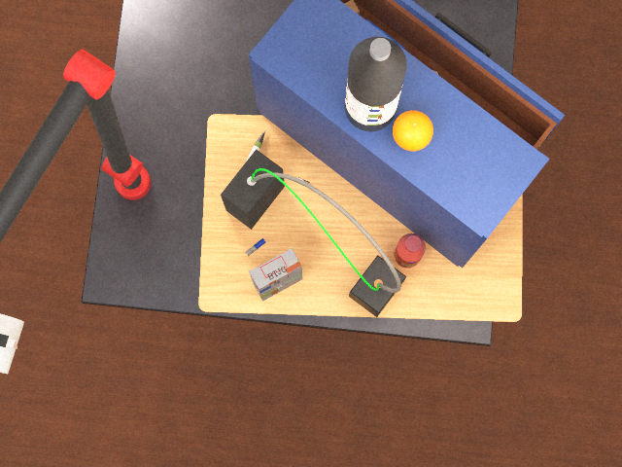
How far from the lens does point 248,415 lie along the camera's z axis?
3153 mm

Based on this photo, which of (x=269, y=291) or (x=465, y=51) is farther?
(x=269, y=291)

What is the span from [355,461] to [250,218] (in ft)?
3.496

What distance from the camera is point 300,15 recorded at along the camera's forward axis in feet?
6.913

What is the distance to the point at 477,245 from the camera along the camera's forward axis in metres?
2.129

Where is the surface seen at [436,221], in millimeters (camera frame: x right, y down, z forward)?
(223, -22, 2168)

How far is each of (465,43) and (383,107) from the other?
274 mm

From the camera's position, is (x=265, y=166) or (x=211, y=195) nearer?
(x=265, y=166)

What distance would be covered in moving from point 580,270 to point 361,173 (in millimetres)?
1154

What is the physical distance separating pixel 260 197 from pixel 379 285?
0.275m

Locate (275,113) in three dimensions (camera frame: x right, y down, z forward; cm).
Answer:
(-6.7, -22.8, 233.0)

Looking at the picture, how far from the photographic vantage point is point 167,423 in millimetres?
3150

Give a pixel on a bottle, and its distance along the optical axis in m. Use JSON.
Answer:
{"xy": [409, 250], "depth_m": 2.247}

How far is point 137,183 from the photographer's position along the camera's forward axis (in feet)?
7.713

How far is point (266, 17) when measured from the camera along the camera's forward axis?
2.466m

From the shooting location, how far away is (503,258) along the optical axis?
7.808 feet

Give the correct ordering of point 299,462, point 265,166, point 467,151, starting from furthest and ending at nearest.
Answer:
point 299,462 > point 265,166 > point 467,151

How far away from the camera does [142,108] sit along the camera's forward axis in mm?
2434
